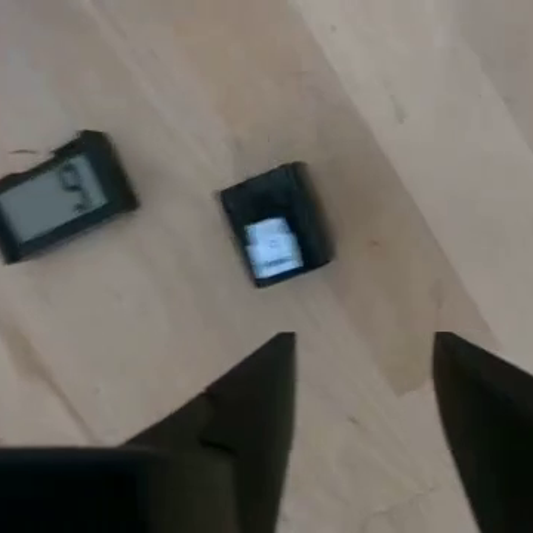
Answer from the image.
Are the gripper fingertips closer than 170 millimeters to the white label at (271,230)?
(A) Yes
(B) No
(A)
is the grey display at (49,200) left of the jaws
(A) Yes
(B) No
(A)
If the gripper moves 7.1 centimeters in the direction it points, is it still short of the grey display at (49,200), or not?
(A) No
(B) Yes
(B)
